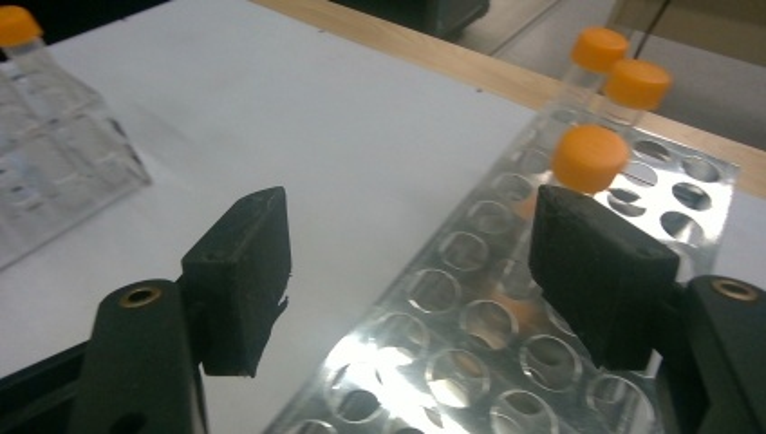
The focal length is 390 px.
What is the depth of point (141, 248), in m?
0.249
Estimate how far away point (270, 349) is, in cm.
20.9
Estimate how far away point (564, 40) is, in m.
1.932
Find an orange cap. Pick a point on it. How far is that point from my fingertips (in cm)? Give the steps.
Where the fingertips would meet: pixel (413, 247), depth ≈ 11.2 cm
Orange cap: pixel (591, 154), depth ≈ 11.6 cm
Forward = object depth − fingertip depth = 11.6 − 11.2 = 0.4 cm
Right of the fingertips ≈ 5.3 cm
Down from the fingertips ≈ -2.7 cm
Distance = √(forward² + right² + down²) = √(0.4² + 5.3² + (-2.7)²) = 6.0 cm
